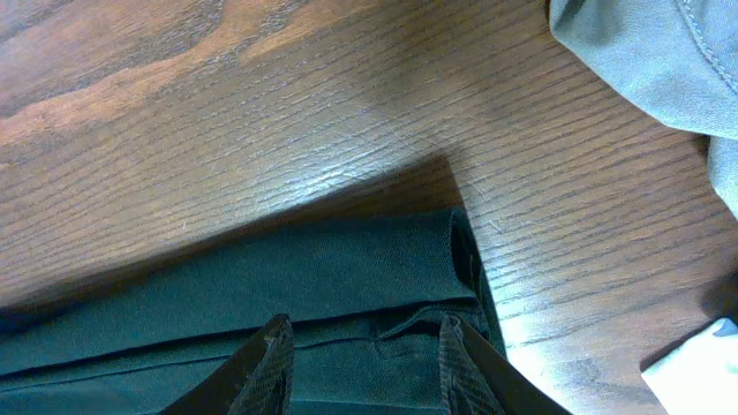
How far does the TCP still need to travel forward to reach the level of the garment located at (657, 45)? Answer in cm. 4.8cm
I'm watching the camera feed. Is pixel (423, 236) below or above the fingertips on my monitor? Above
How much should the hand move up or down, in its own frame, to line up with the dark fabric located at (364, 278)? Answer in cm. Down by 2.3cm
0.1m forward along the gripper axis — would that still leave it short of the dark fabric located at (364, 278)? Nope
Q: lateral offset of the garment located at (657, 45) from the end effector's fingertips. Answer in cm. Right by 8.6cm
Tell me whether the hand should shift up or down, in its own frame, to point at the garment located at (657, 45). Up
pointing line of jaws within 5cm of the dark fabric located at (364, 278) Yep
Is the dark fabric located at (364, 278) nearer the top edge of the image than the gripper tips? Yep
